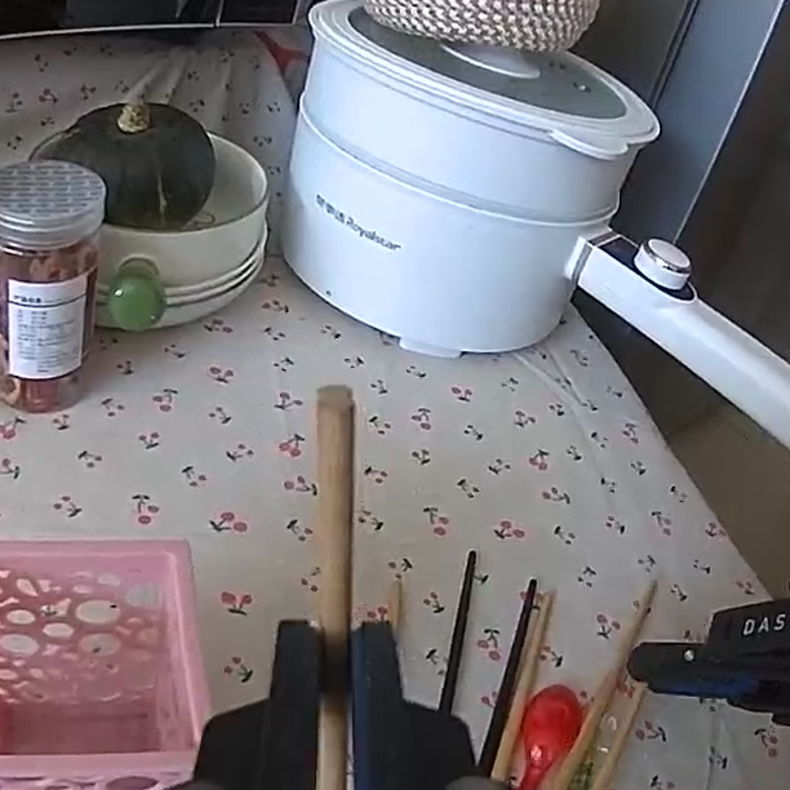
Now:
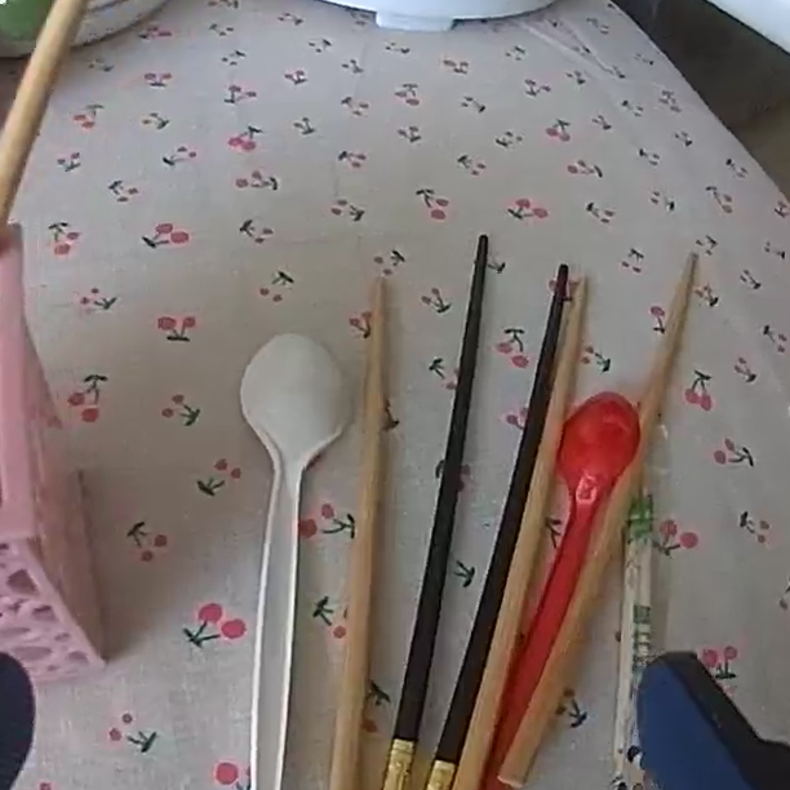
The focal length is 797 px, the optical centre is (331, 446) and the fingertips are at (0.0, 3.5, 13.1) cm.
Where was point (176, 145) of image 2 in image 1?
[236, 441]
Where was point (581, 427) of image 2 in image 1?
[536, 710]
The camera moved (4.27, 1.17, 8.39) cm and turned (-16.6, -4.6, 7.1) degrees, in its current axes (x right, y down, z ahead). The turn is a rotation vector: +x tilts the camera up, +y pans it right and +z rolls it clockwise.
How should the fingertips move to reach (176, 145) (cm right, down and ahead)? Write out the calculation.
Same point in image 1: (236, 441)
Lens distortion: too large to triangulate
Depth by eye: about 32.0 cm
Right of the camera: about -6.7 cm
Down from the camera: about -12.9 cm
Offset = (right, down, depth) - fingertips = (-6.7, -12.9, 32.0) - (0.0, 3.5, 13.1) = (-6.7, -16.4, 18.9) cm
Between the fingers? no
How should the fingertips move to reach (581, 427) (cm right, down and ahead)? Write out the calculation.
Same point in image 1: (536, 710)
Lens distortion: too large to triangulate
Depth by eye: about 25.6 cm
Right of the camera: about 8.3 cm
Down from the camera: about -0.6 cm
Offset = (right, down, depth) - fingertips = (8.3, -0.6, 25.6) - (0.0, 3.5, 13.1) = (8.3, -4.1, 12.5) cm
Between the fingers? no
